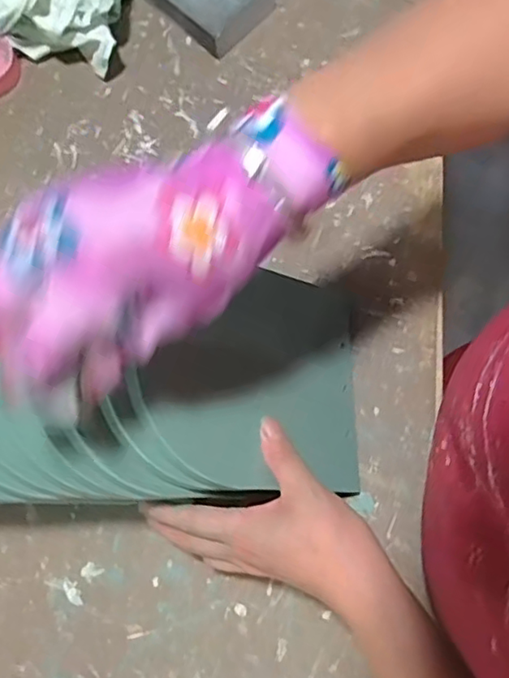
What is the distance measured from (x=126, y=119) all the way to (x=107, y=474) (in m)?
0.326

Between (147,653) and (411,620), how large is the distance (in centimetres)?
19.1

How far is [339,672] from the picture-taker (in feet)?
1.255

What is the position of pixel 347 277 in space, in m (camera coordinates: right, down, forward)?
(0.072, -0.042, 0.474)

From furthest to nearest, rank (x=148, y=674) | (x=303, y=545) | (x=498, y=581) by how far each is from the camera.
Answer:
(x=148, y=674)
(x=303, y=545)
(x=498, y=581)

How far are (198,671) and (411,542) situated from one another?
17.1 centimetres

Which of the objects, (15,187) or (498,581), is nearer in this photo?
(498,581)

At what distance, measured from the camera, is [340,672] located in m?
0.383

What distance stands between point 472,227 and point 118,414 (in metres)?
1.252

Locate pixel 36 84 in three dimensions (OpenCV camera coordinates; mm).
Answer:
(-183, -208, 552)

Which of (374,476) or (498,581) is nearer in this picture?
(498,581)

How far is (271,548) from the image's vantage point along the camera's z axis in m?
0.336

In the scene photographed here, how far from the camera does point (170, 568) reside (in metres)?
0.412

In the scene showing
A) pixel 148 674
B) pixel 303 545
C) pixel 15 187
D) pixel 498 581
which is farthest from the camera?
pixel 15 187

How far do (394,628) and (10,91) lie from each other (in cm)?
51.8

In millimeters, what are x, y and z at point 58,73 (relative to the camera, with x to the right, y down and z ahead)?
(-164, -218, 554)

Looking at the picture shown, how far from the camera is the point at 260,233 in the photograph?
0.265 m

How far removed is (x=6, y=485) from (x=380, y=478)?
245 mm

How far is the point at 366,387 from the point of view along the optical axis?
445mm

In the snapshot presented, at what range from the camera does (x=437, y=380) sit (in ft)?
1.445

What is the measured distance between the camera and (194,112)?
1.746ft

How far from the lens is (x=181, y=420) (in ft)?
1.114

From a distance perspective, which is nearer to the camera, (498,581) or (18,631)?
(498,581)
